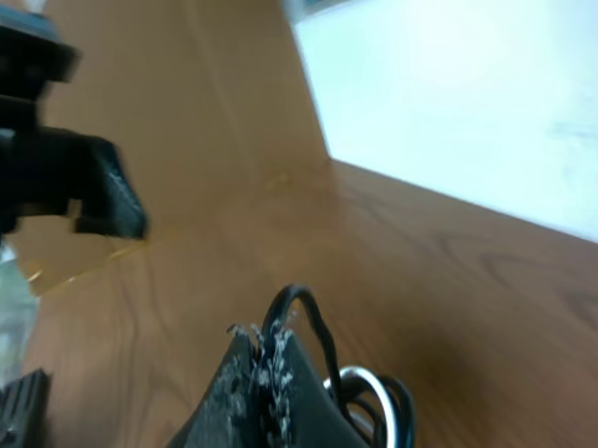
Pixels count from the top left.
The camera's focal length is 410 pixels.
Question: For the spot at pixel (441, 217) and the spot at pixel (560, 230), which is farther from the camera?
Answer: The spot at pixel (441, 217).

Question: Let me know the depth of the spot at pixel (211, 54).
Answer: 90.5 centimeters.

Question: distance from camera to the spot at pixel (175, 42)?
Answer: 86.6 centimeters.

